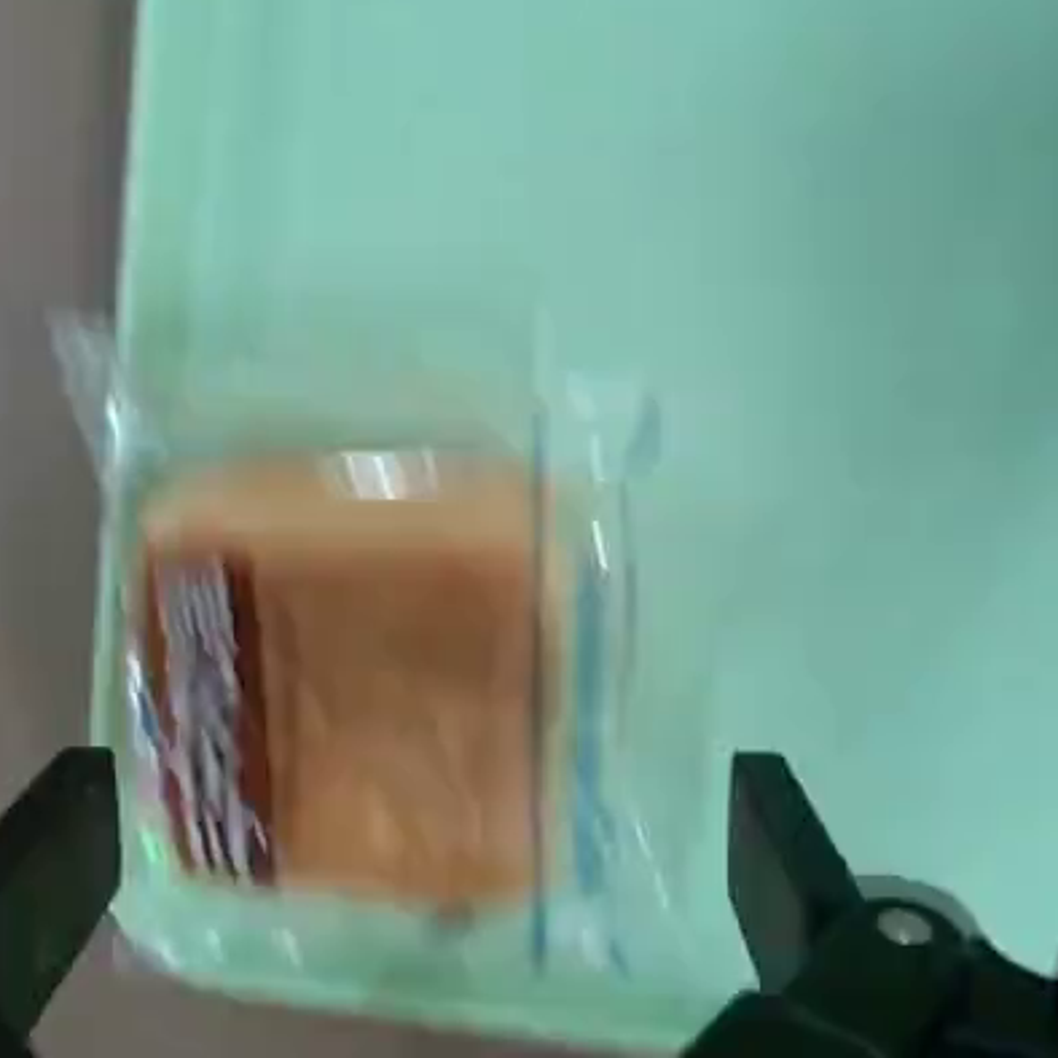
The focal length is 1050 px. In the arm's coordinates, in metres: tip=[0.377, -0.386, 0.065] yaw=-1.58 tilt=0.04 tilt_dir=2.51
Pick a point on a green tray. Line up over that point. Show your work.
Green tray: pixel (890, 106)
Spot straight below the gripper: (440, 715)
Error right in the picture ≈ 0.083 m
Error up in the picture ≈ 0.103 m
Picture right, in the arm's axes = (cos(yaw), sin(yaw)) = (cos(-1.58), sin(-1.58)) = (-0.009, -1.000)
Picture up, in the arm's axes = (-sin(yaw), cos(yaw)) = (1.000, -0.009)
Move = error right × picture right + error up × picture up = 0.083 × (-0.009, -1.000) + 0.103 × (1.000, -0.009) = (0.102, -0.084) m
New position = tip + move = (0.377, -0.386) + (0.102, -0.084) = (0.479, -0.470) m
Distance to move = √(0.102² + (-0.084)²) = 0.132 m
Lined up already (within 0.02 m)? 0.132 ≥ 0.02, so no
